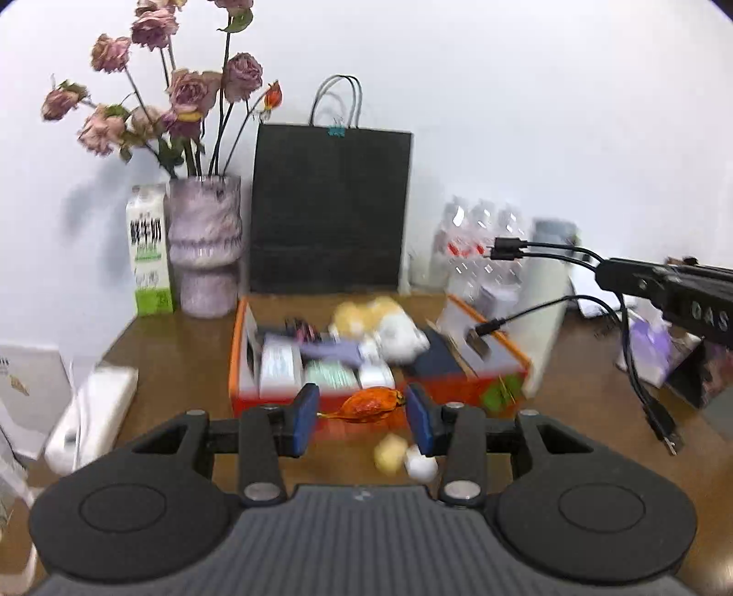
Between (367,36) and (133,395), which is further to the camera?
(367,36)

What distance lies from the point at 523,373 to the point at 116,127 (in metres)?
0.601

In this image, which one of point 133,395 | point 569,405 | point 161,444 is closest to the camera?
point 161,444

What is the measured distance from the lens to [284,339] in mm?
404

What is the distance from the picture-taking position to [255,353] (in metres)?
0.407

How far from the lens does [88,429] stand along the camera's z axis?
23.6 centimetres

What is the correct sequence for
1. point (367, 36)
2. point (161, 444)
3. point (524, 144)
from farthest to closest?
point (524, 144) → point (367, 36) → point (161, 444)

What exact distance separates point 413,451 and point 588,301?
606mm

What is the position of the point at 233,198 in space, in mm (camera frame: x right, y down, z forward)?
(-207, -174, 500)

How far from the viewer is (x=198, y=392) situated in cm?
36.7

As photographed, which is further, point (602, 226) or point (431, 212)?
point (602, 226)

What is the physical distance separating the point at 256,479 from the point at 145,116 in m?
0.555

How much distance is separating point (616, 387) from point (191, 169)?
2.447 feet

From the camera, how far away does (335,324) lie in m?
0.471

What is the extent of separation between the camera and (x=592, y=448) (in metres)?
0.066

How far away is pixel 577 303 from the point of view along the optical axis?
69.2cm

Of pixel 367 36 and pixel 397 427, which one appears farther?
pixel 367 36

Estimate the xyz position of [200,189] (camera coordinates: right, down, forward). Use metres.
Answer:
(-0.246, -0.177, 0.454)

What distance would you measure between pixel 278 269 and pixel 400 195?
0.750 ft

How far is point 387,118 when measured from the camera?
571mm

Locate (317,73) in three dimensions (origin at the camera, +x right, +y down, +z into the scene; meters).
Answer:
(-0.084, -0.422, 0.512)

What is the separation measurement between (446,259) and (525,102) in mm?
407

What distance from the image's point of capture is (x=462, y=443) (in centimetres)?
7.8
